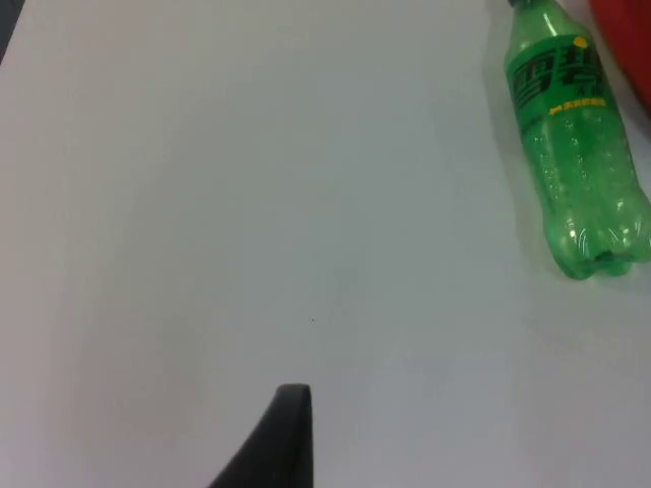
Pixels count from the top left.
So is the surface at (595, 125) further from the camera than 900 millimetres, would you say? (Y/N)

N

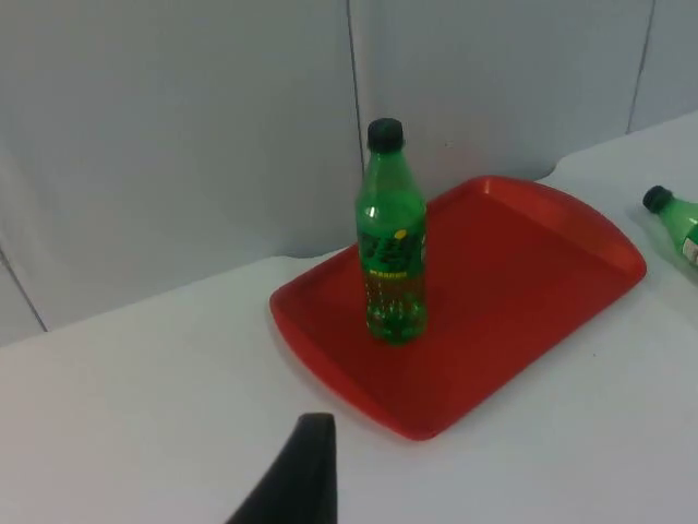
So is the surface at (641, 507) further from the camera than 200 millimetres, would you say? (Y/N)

Y

